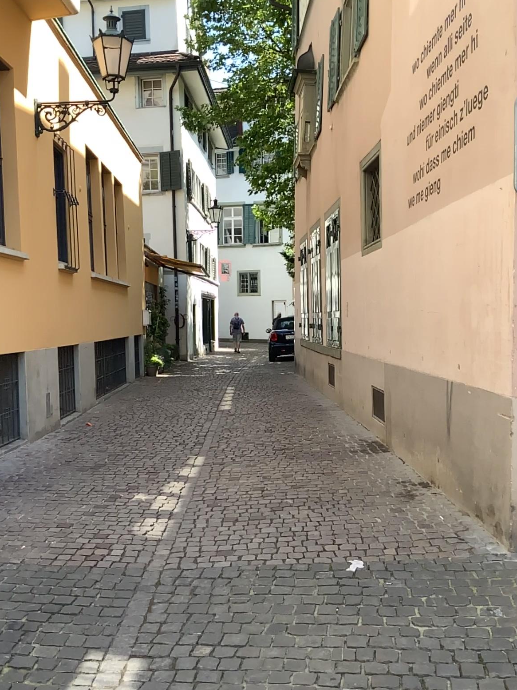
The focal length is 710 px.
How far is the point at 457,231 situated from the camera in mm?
4842

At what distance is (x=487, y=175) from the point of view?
4.37 meters

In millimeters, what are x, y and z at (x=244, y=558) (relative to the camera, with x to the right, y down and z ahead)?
(-87, 1281, 4227)

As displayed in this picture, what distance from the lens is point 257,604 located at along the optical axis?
3.55 m

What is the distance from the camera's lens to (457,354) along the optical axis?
193 inches

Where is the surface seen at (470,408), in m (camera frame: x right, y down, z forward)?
(1.41, 0.42, 4.69)

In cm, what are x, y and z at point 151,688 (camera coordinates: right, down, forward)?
(-43, 137, 280)

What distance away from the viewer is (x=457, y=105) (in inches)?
191

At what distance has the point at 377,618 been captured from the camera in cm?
333

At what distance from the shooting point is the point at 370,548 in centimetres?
432

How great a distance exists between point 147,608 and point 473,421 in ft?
7.89

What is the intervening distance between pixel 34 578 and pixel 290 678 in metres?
1.76

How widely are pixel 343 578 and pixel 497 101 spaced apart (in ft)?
9.46

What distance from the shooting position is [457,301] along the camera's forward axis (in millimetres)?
4881

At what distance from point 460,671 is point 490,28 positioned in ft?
11.7

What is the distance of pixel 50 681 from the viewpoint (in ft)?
9.38

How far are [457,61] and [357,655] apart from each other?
3873mm
